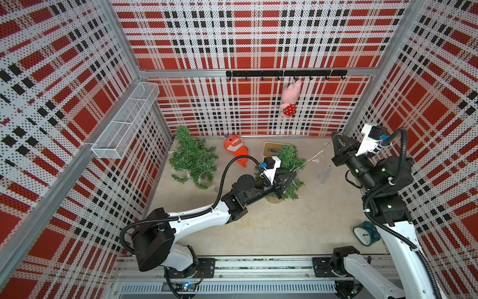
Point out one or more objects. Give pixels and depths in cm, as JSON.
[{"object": "green christmas tree wooden base", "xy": [190, 150], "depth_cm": 76.8}, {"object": "white wire mesh basket", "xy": [142, 100], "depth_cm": 79.1}, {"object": "pink plush pig toy", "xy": [290, 94], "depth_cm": 92.5}, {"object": "black hook rail", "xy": [326, 73], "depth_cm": 90.0}]
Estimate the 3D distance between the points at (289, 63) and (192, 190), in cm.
81.9
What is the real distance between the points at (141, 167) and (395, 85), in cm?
130.1
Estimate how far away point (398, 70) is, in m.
0.82
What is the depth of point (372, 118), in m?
1.00
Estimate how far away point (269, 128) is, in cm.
127.0
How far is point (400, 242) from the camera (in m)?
0.41
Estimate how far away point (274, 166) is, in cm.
57.9
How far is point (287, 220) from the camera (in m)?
0.88
